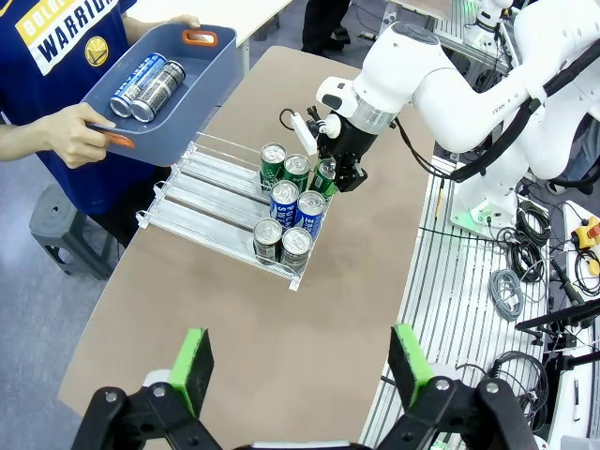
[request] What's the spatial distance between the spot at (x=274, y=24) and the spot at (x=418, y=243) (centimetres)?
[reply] 240.4 cm.
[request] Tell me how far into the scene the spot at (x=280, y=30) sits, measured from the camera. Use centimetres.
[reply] 245.4 cm.
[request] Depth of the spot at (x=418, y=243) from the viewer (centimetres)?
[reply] 90.1 cm.
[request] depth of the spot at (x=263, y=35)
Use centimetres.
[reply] 236.9 cm.
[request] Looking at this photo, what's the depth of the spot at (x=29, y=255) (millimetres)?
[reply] 1473 mm.
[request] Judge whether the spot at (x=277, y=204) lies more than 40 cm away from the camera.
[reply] Yes.
